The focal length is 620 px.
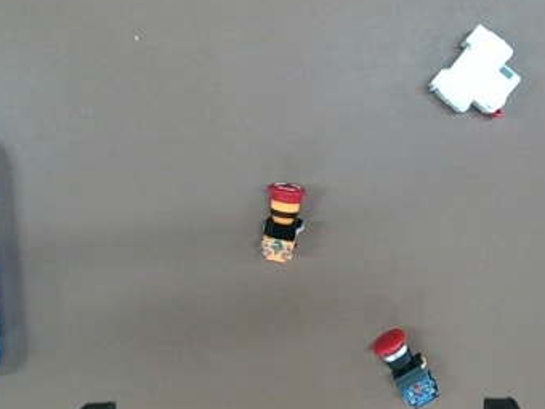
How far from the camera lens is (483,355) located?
2.138ft

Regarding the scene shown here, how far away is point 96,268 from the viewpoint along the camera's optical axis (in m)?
0.70

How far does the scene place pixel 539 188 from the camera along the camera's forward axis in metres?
0.62

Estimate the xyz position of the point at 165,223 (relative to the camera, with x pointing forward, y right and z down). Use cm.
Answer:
(67.9, -11.2, 2.0)

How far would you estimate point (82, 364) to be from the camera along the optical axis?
0.71m

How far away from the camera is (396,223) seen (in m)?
0.65

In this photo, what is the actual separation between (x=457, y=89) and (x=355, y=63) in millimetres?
109

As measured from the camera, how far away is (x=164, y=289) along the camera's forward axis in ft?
2.26

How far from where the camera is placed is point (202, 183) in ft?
2.19

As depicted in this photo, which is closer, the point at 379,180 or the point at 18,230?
the point at 379,180

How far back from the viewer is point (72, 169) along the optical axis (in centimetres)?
68.5

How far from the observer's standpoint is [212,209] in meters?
0.67

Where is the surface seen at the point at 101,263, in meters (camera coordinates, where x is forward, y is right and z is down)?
(0.695, -0.182, 0.064)

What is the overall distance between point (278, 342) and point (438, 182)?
9.60 inches

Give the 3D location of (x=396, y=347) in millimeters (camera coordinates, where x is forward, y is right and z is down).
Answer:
(633, 128, 147)

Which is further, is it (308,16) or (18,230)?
(18,230)

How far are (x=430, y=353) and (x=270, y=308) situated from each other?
7.07 inches

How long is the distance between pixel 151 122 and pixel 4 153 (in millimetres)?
164

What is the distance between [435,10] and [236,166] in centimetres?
26.0

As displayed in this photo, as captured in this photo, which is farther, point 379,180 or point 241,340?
point 241,340

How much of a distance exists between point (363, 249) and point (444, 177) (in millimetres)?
115
